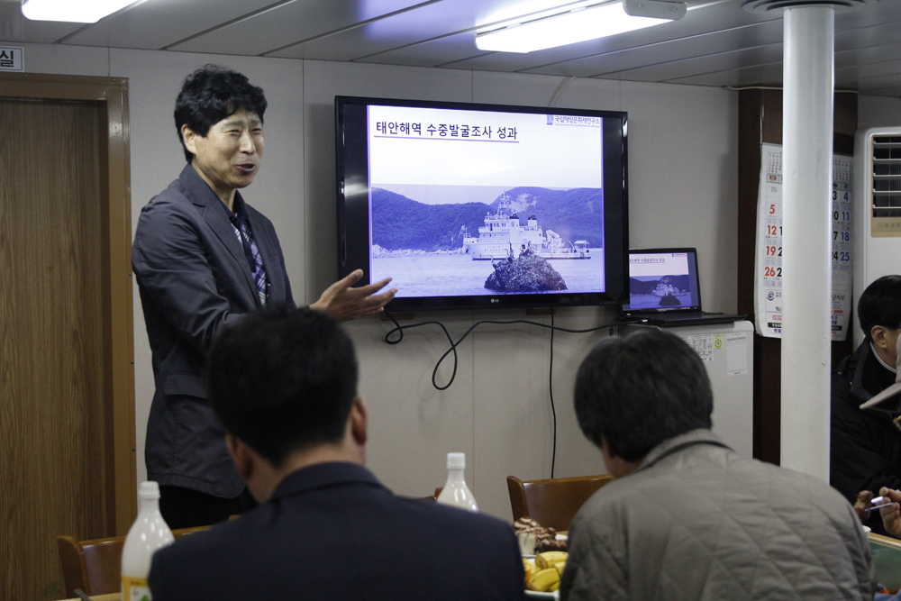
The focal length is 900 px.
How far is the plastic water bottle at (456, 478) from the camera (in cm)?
169.7
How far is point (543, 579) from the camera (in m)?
1.642
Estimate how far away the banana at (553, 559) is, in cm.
172.7
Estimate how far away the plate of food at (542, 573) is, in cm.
165.5
